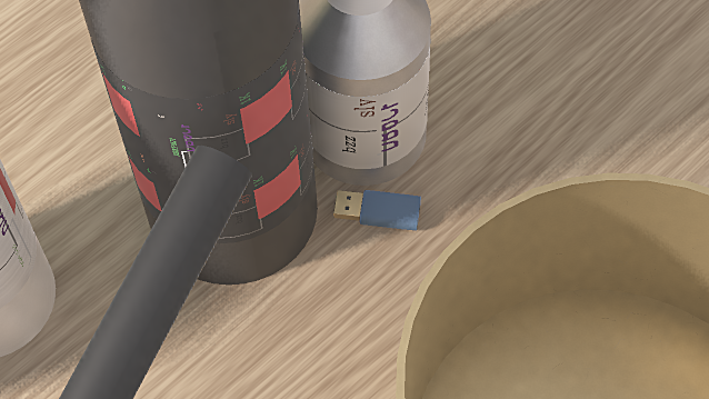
Report the depth value at the bottle located at <366, 62>. I need it in cm. A rough figure will do. -> About 58 cm
Report the depth value at the USB stick located at <379, 209>. I need it in cm. A rough figure will do. -> About 64 cm
Report the depth value at the surface at <257, 195>. I need it in cm. A rough figure will do. -> About 57 cm
Report the depth value at the surface at <253, 343>. I need it in cm. A rough figure will do. -> About 62 cm
Report the depth value at the surface at <518, 219>. I need it in cm. A rough figure will do. -> About 55 cm
